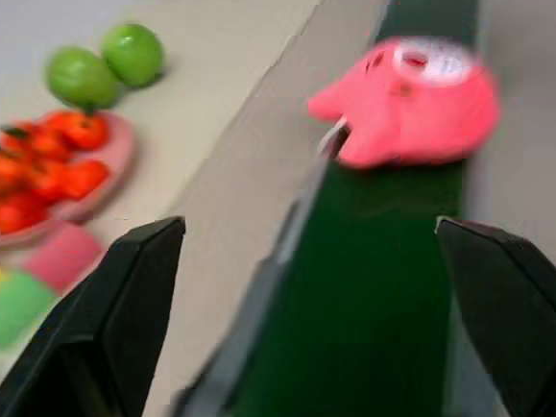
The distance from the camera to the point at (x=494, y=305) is 8 centimetres.
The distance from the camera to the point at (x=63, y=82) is 42 centimetres.
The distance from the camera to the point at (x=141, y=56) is 46 centimetres.
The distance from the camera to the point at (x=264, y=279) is 19 centimetres.
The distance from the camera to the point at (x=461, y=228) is 9 centimetres.
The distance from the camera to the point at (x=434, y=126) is 20 centimetres.
